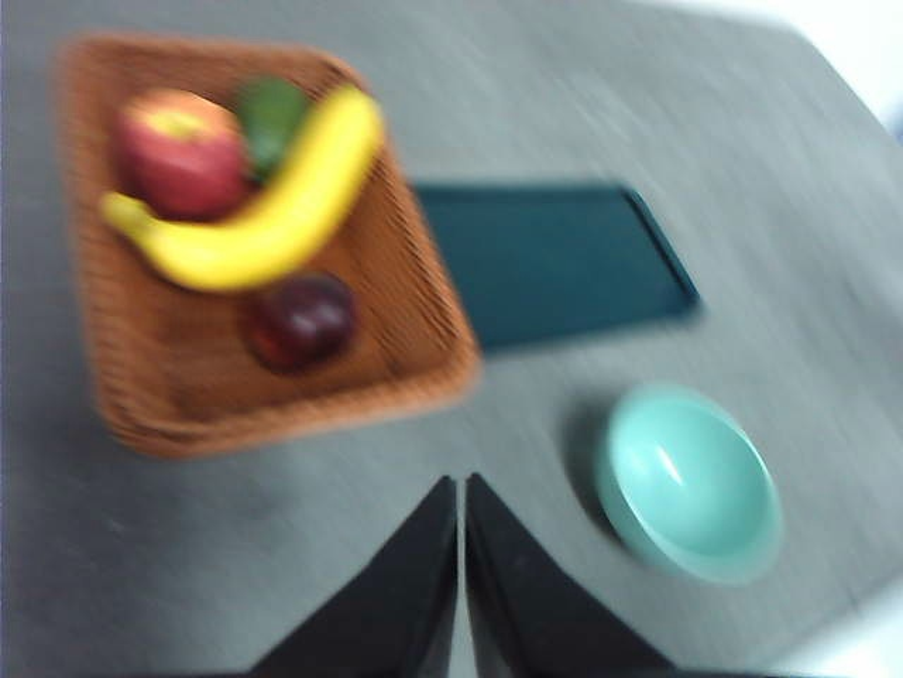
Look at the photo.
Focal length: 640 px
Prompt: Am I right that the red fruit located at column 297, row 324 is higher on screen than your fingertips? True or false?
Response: True

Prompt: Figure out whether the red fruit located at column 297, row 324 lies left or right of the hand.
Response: left

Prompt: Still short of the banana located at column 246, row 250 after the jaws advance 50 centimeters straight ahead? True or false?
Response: False

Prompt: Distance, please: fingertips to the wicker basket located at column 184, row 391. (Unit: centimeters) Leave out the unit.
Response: 28.7

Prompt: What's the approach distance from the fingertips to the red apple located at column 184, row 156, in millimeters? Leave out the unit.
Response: 271

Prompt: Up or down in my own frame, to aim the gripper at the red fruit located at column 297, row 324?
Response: down

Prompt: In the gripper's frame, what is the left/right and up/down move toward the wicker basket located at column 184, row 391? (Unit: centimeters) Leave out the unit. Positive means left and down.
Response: [15.8, 8.4]

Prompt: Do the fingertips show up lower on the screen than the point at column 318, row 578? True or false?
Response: False

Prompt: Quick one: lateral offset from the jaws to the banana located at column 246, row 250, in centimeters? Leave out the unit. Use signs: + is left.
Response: 12.6

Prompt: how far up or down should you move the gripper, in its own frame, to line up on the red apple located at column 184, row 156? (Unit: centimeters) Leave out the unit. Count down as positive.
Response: -4.1

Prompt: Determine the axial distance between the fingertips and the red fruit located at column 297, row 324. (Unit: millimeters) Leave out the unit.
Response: 228

